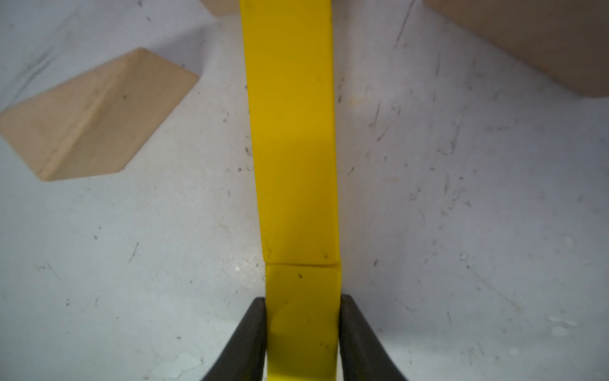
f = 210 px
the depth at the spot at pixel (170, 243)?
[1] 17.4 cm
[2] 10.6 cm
2
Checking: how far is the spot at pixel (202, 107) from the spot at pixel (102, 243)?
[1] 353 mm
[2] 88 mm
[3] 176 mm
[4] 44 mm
2
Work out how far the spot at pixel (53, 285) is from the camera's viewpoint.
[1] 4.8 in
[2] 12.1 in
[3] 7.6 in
1
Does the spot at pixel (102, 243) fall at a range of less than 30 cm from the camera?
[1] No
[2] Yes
2
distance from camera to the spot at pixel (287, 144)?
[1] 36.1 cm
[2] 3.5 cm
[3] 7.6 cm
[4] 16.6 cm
3
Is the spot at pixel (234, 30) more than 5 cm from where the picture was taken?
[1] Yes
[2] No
1
